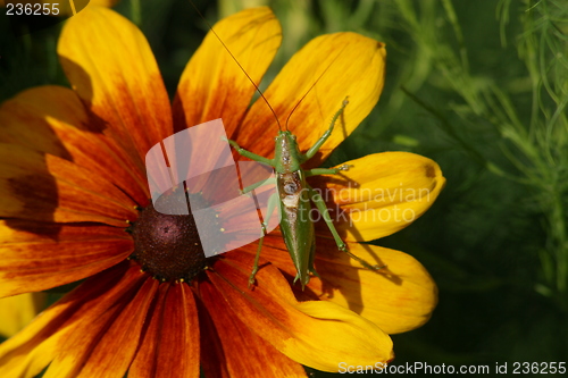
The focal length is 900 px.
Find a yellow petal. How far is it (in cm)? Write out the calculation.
Pixel: (364, 286)
Edge pixels: (248, 245), (434, 307)
Apparent size = √((434 − 248)² + (307 − 245)²) = 196 px
Actual size ≈ 4.2 cm
Distance from the camera = focal length × actual size / apparent size = 900 × 4.2 / 196 = 19.3 cm
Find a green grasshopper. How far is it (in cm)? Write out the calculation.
Pixel: (297, 202)
Edge pixels: (262, 95), (306, 284)
Apparent size = √((306 − 262)² + (284 − 95)²) = 194 px
Actual size ≈ 4.3 cm
Distance from the camera = focal length × actual size / apparent size = 900 × 4.3 / 194 = 19.9 cm
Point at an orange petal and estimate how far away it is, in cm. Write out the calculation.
Pixel: (299, 319)
Edge pixels: (208, 271), (387, 360)
Apparent size = √((387 − 208)² + (360 − 271)²) = 200 px
Actual size ≈ 4.2 cm
Distance from the camera = focal length × actual size / apparent size = 900 × 4.2 / 200 = 18.9 cm
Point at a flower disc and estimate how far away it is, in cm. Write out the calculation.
Pixel: (168, 241)
Edge pixels: (161, 196), (176, 279)
Apparent size = √((176 − 161)² + (279 − 196)²) = 84 px
Actual size ≈ 1.9 cm
Distance from the camera = focal length × actual size / apparent size = 900 × 1.9 / 84 = 20.4 cm
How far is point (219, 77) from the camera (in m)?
0.206
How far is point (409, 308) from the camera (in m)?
0.191
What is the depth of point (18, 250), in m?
0.192
